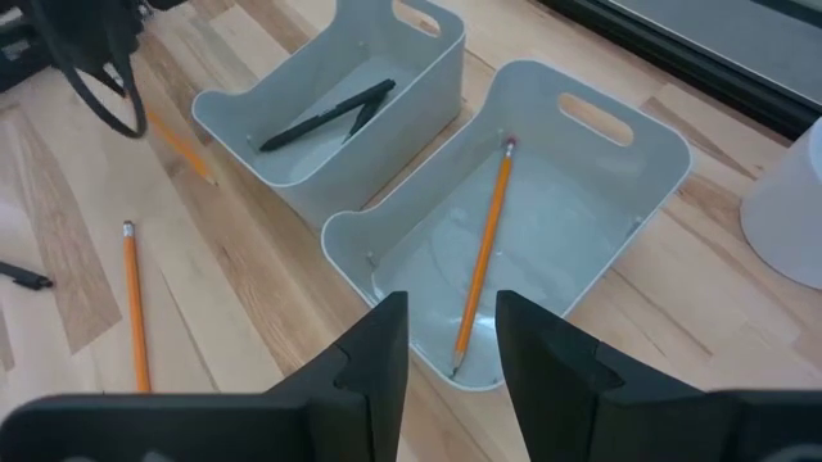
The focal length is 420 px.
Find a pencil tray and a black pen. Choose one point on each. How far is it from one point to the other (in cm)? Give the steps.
Pencil tray: pixel (595, 179), depth ≈ 31.3 cm
Black pen: pixel (380, 89), depth ≈ 38.7 cm
Gap across the image ≈ 19.1 cm
Depth gap = 38.7 - 31.3 = 7.4 cm
Distance = sqrt(gap across the image^2 + depth gap^2) = sqrt(19.1^2 + 7.4^2) = 20.5 cm
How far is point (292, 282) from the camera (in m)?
0.330
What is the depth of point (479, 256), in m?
0.305
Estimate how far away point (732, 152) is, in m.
0.317
